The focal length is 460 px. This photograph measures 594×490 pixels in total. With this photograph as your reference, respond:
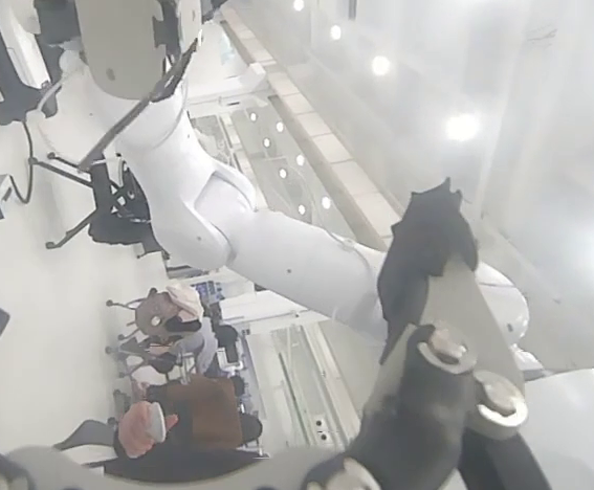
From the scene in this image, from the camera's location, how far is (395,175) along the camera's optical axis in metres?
6.017

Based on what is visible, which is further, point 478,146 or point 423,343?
point 478,146

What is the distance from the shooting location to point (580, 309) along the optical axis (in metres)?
4.542

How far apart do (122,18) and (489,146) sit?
498.1cm

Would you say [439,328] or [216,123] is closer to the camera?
[439,328]

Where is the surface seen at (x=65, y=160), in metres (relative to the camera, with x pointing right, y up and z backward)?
(-1.640, 0.592, -2.960)

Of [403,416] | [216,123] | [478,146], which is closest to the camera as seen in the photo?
[403,416]

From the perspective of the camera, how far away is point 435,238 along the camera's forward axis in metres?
0.112

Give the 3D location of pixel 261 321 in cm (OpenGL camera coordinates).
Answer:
(-47.9, -82.5, -546.3)

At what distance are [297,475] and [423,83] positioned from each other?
18.107 feet

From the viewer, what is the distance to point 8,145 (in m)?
2.230

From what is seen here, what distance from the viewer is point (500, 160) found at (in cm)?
471.3

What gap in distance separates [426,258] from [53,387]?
2835mm

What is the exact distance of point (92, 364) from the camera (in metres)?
3.197

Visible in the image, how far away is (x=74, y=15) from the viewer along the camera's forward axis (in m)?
0.180

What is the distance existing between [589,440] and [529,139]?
14.681 feet

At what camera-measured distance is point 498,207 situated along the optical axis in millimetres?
4921

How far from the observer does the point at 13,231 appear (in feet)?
7.070

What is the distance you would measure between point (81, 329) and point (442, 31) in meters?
4.236

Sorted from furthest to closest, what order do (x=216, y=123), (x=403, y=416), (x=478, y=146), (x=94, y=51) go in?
(x=216, y=123) > (x=478, y=146) > (x=94, y=51) > (x=403, y=416)

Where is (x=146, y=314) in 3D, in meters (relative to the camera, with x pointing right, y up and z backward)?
(-1.354, -0.600, -4.007)

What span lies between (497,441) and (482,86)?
196.35 inches

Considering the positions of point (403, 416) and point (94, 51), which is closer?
point (403, 416)
